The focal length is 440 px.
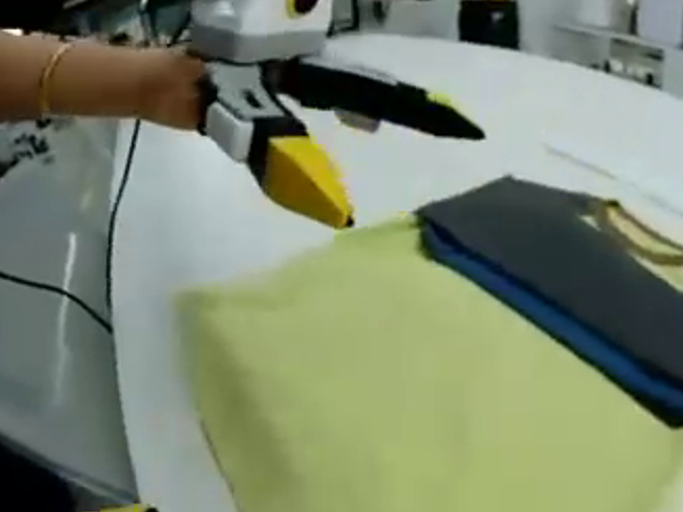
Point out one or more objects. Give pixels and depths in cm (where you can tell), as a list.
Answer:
- template (410, 467): 21.7 cm
- strip (619, 174): 46.7 cm
- black cable (11, 278)
- garment (606, 289): 29.9 cm

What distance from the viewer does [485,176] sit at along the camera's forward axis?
48.9 cm

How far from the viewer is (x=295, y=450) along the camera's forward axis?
0.238 meters

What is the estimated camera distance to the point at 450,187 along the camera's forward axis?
476 mm

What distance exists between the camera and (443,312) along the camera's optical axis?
31.4 cm

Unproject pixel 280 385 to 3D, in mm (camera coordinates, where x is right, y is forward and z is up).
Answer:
(-41, 281, -84)

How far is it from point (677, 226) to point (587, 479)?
323 mm

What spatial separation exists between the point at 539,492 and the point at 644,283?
0.209 meters

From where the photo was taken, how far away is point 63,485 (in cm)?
19.7

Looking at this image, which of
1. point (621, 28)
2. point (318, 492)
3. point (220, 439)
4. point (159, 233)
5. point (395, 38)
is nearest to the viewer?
point (318, 492)

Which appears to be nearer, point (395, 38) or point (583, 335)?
point (583, 335)

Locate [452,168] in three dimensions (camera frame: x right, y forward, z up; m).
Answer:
(0.131, 0.516, 0.108)

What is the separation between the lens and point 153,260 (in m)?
0.450

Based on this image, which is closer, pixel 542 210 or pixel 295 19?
pixel 295 19

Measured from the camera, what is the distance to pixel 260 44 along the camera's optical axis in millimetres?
225

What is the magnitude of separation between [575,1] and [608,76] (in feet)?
7.024

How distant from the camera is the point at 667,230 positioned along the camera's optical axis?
36.0 centimetres

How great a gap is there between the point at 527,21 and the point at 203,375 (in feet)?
9.650
